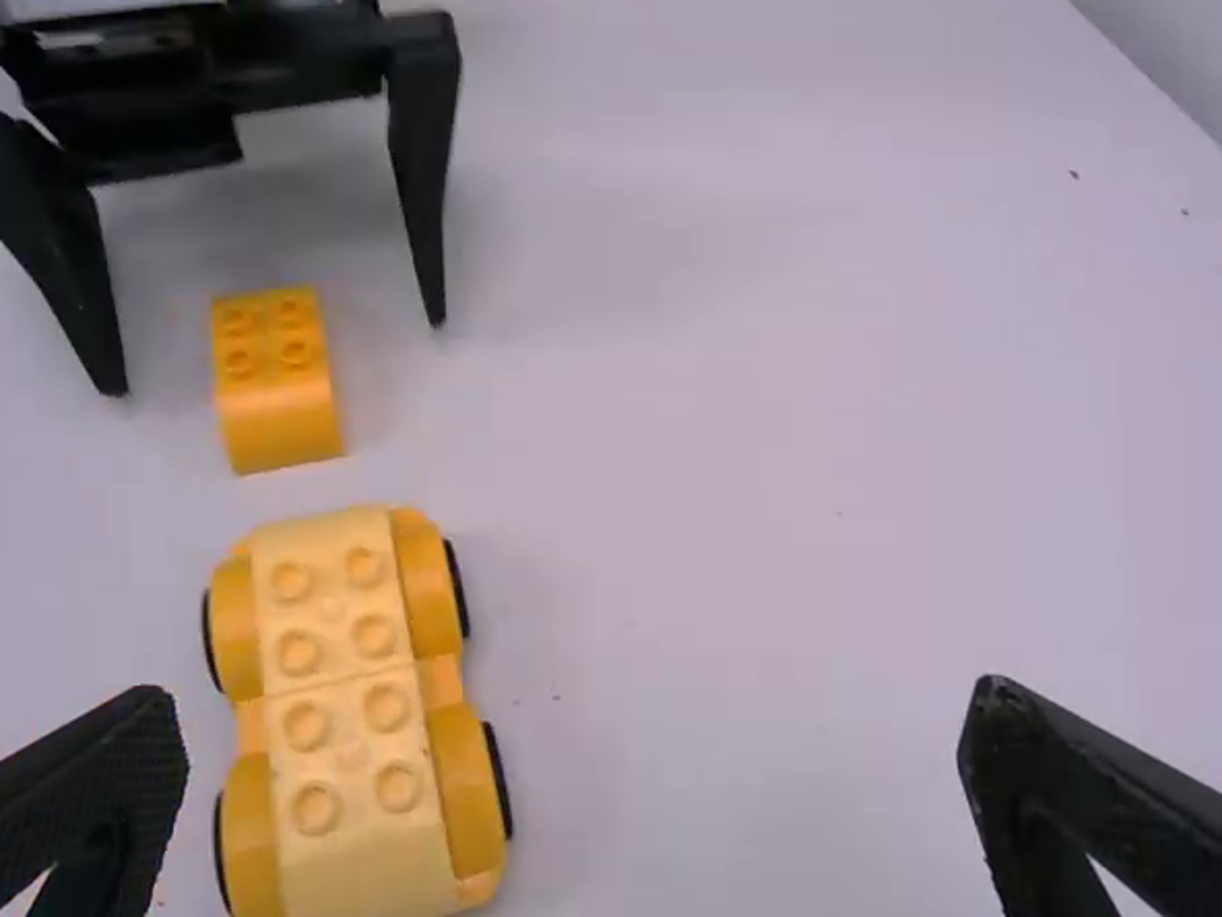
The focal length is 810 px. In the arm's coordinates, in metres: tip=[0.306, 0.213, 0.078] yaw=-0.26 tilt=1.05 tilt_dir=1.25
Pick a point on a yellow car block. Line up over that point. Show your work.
Yellow car block: at (362, 804)
Where the gripper would land: (518, 852)
Gap right in the image ≈ -0.033 m
Gap up in the image ≈ 0.005 m
Image right, in the arm's axes = (cos(yaw), sin(yaw)) = (cos(-0.26), sin(-0.26)) = (0.966, -0.257)
Image up, in the arm's axes = (-sin(yaw), cos(yaw)) = (0.257, 0.966)
Move = gap right × image right + gap up × image up = -0.033 × (0.966, -0.257) + 0.005 × (0.257, 0.966) = (-0.031, 0.013) m
New position = tip + move = (0.306, 0.213) + (-0.031, 0.013) = (0.275, 0.226) m
Distance to move = √((-0.031)² + 0.013²) = 0.034 m
Already lined up (within 0.02 m)? 0.034 ≥ 0.02, so no
